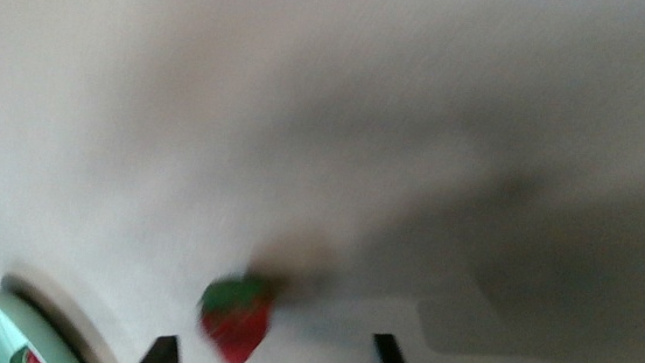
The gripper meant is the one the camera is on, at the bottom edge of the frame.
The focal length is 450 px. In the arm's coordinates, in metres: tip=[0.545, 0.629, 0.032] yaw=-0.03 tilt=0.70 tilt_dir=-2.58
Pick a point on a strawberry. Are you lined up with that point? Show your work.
Strawberry: pixel (235, 304)
Spot straight below the gripper: (322, 304)
Gap right in the image ≈ -0.032 m
Gap up in the image ≈ -0.002 m
Image right, in the arm's axes = (cos(yaw), sin(yaw)) = (cos(-0.03), sin(-0.03)) = (1.000, -0.030)
Image up, in the arm's axes = (-sin(yaw), cos(yaw)) = (0.030, 1.000)
Move = gap right · image right + gap up · image up = -0.032 · (1.000, -0.030) + (-0.002) · (0.030, 1.000) = (-0.032, -0.001) m
New position = tip + move = (0.545, 0.629) + (-0.032, -0.001) = (0.513, 0.628) m
Length of the move = √((-0.032)² + (-0.001)²) = 0.032 m
Lined up (within 0.02 m)? 0.032 ≥ 0.02, so no
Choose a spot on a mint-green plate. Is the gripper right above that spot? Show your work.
Mint-green plate: pixel (1, 333)
Spot straight below the gripper: (322, 304)
Gap right in the image ≈ -0.330 m
Gap up in the image ≈ -0.176 m
Image right, in the arm's axes = (cos(yaw), sin(yaw)) = (cos(-0.03), sin(-0.03)) = (1.000, -0.030)
Image up, in the arm's axes = (-sin(yaw), cos(yaw)) = (0.030, 1.000)
Move = gap right · image right + gap up · image up = -0.330 · (1.000, -0.030) + (-0.176) · (0.030, 1.000) = (-0.335, -0.166) m
New position = tip + move = (0.545, 0.629) + (-0.335, -0.166) = (0.210, 0.463) m
Length of the move = √((-0.335)² + (-0.166)²) = 0.374 m
Lined up (within 0.02 m)? 0.374 ≥ 0.02, so no
